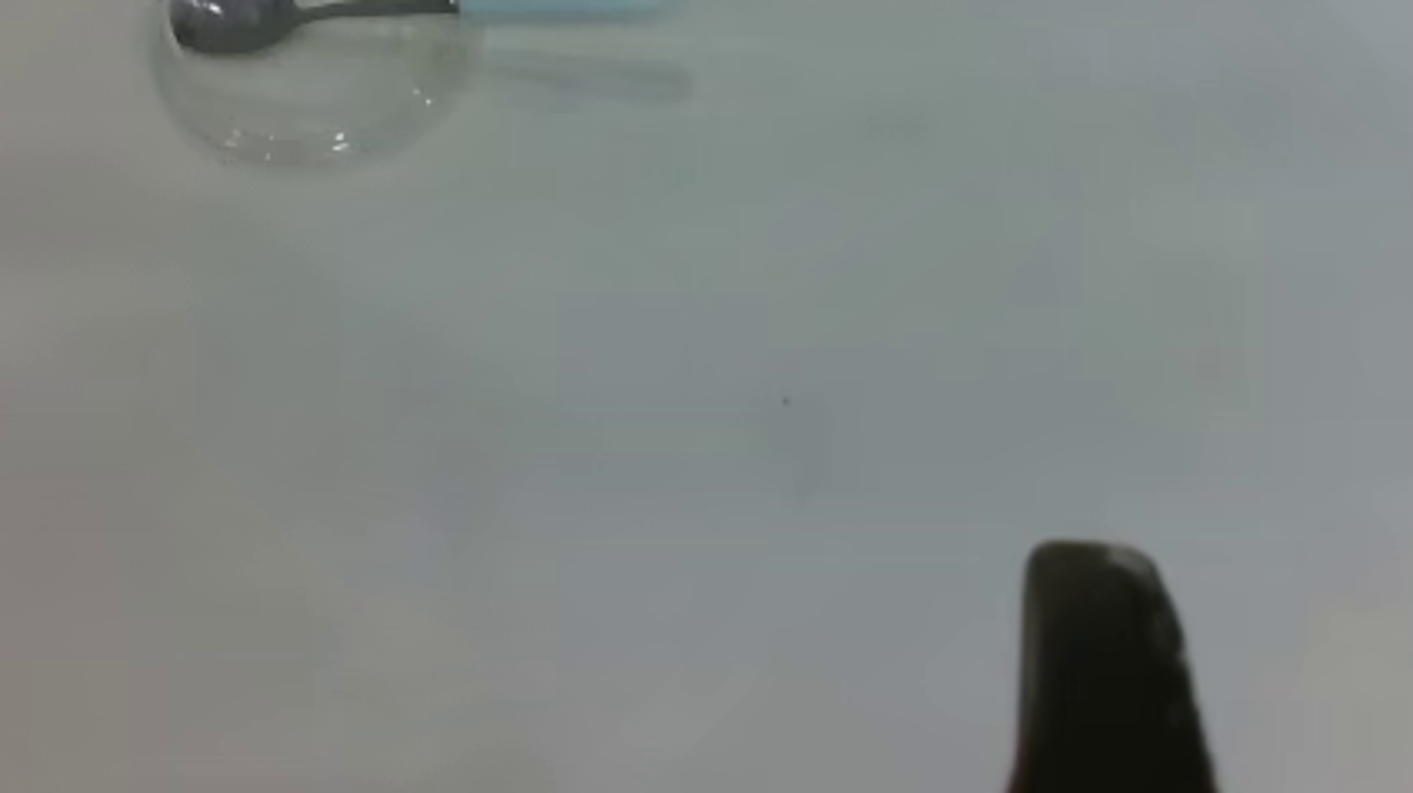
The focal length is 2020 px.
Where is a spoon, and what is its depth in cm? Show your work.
Position in the image: (224, 14)
Endpoints: (168, 14), (658, 14)
Span in pixels = 658 - 168 = 490 px
Real span: about 13.5 cm
Distance from the camera = focal length * real span / span in pixels = 2020 * 13.5 / 490 = 55.7 cm
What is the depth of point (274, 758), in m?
0.462
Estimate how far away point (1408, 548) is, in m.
0.484
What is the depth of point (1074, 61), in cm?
55.7
